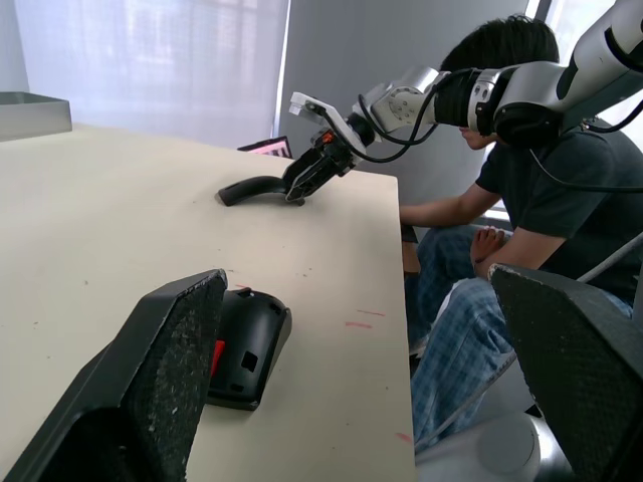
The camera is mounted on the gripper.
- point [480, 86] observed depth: 41 centimeters
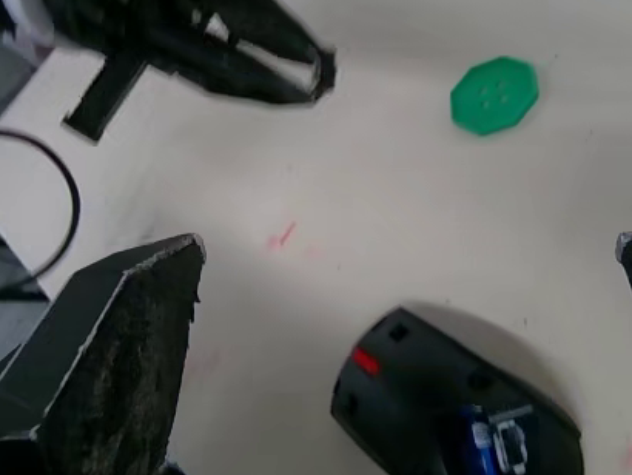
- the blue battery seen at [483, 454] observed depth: 21 centimeters
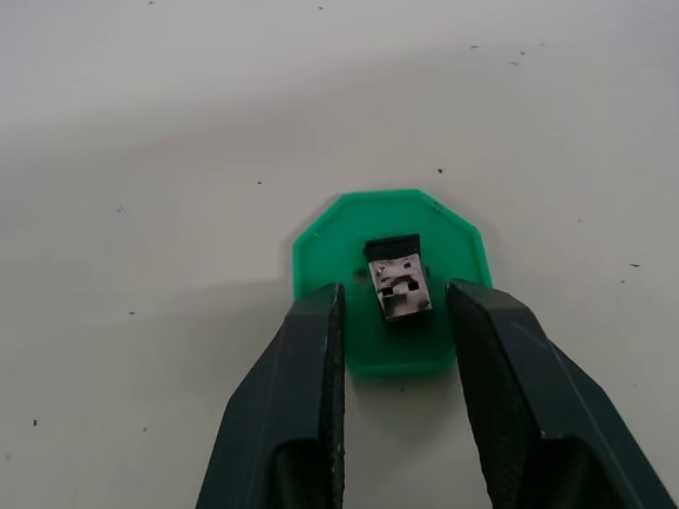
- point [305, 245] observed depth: 12 centimeters
